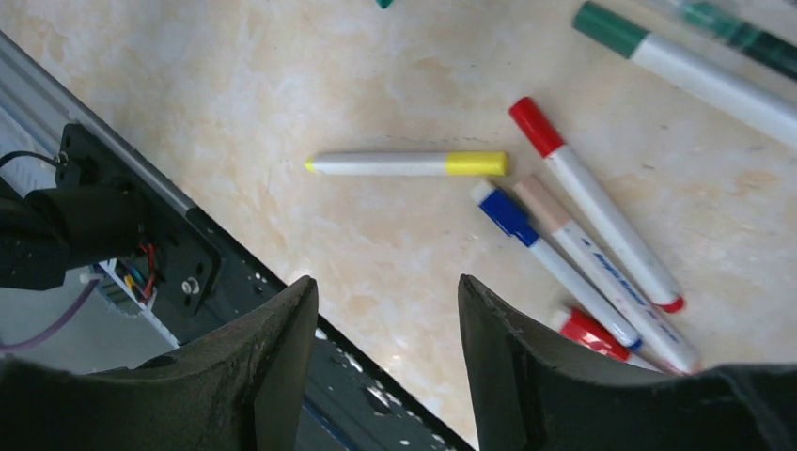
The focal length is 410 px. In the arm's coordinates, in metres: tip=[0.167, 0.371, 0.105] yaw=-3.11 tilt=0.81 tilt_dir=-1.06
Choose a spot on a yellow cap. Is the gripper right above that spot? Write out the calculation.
Yellow cap: pixel (466, 163)
Spot straight below the gripper: (459, 240)
Offset right in the image: about 0.005 m
Offset up in the image: about 0.043 m
Image right, in the arm's axes = (cos(yaw), sin(yaw)) = (cos(-3.11), sin(-3.11)) = (-1.000, -0.032)
Image up, in the arm's axes = (-sin(yaw), cos(yaw)) = (0.032, -1.000)
Move = offset right * image right + offset up * image up = 0.005 * (-1.000, -0.032) + 0.043 * (0.032, -1.000) = (-0.004, -0.043) m
Target = tip + move = (0.167, 0.371) + (-0.004, -0.043) = (0.163, 0.328) m
Length of the move = sqrt((-0.004)^2 + (-0.043)^2) = 0.043 m
Lined up (within 0.02 m)? 0.043 >= 0.02, so no
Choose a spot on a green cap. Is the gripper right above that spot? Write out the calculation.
Green cap: pixel (607, 27)
Spot straight below the gripper: (459, 240)
Offset right in the image: about 0.067 m
Offset up in the image: about 0.102 m
Image right, in the arm's axes = (cos(yaw), sin(yaw)) = (cos(-3.11), sin(-3.11)) = (-1.000, -0.032)
Image up, in the arm's axes = (-sin(yaw), cos(yaw)) = (0.032, -1.000)
Move = offset right * image right + offset up * image up = 0.067 * (-1.000, -0.032) + 0.102 * (0.032, -1.000) = (-0.064, -0.104) m
Target = tip + move = (0.167, 0.371) + (-0.064, -0.104) = (0.103, 0.267) m
Length of the move = sqrt((-0.064)^2 + (-0.104)^2) = 0.122 m
Lined up (within 0.02 m)? 0.122 >= 0.02, so no
